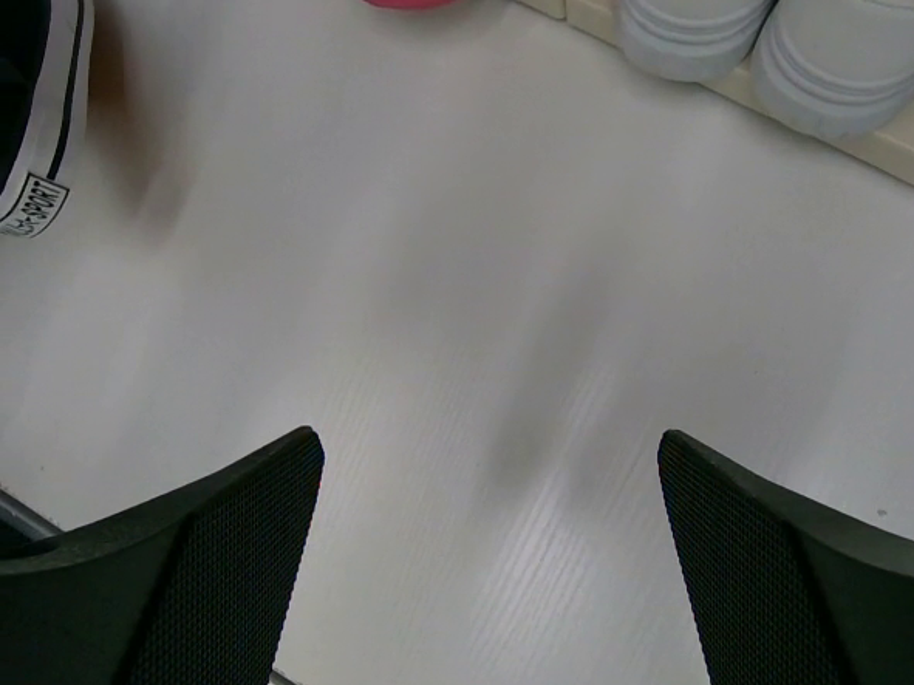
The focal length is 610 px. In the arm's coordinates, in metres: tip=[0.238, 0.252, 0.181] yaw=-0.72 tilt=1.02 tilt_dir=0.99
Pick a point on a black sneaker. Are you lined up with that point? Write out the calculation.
Black sneaker: at (47, 34)
Where the gripper would land if lowered straight down: (566, 446)
Error right in the image ≈ -0.237 m
Error up in the image ≈ 0.196 m
Image right, in the arm's axes = (cos(yaw), sin(yaw)) = (cos(-0.72), sin(-0.72)) = (0.752, -0.659)
Image up, in the arm's axes = (-sin(yaw), cos(yaw)) = (0.659, 0.752)
Move = error right × image right + error up × image up = -0.237 × (0.752, -0.659) + 0.196 × (0.659, 0.752) = (-0.049, 0.304) m
Goal = tip + move = (0.238, 0.252) + (-0.049, 0.304) = (0.189, 0.556) m
Length of the move = √((-0.049)² + 0.304²) = 0.308 m
Lined up (within 0.02 m)? 0.308 ≥ 0.02, so no
